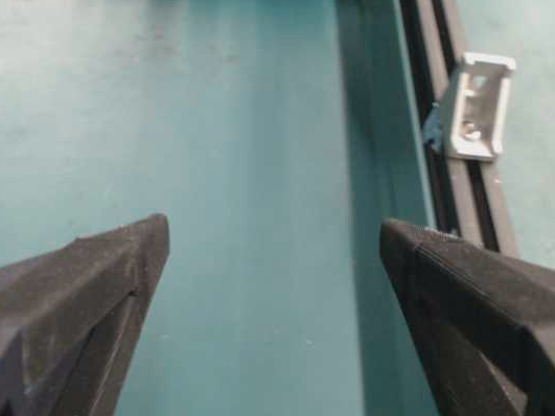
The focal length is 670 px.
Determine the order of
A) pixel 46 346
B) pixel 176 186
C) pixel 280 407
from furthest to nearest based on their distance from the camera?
1. pixel 176 186
2. pixel 280 407
3. pixel 46 346

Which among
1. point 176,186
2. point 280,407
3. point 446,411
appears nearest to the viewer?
point 446,411

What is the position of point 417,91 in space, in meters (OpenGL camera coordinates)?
(0.061, 0.051, -0.292)

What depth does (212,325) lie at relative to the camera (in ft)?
0.75

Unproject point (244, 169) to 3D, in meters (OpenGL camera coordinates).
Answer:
(-0.014, 0.016, -0.273)

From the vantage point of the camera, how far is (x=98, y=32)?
30.8cm

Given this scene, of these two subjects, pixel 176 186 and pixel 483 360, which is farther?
pixel 176 186

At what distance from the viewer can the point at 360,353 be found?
23.2 centimetres

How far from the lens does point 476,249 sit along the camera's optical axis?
133 mm

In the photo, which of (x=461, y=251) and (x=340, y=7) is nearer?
(x=461, y=251)

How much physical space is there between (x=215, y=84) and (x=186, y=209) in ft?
0.24

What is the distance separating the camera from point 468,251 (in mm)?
132

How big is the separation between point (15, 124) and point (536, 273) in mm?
218

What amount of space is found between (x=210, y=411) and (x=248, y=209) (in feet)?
0.27

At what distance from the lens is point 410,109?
31.2 cm

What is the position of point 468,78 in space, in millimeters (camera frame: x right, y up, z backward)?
(71, 48, -247)

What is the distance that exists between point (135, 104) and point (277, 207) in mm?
79

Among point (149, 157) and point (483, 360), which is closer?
point (483, 360)

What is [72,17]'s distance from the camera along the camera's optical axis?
311mm

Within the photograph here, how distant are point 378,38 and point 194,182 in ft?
0.45

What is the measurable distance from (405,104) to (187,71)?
10.2 centimetres

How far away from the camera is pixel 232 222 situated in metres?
0.26

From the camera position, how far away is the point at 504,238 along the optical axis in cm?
22.8
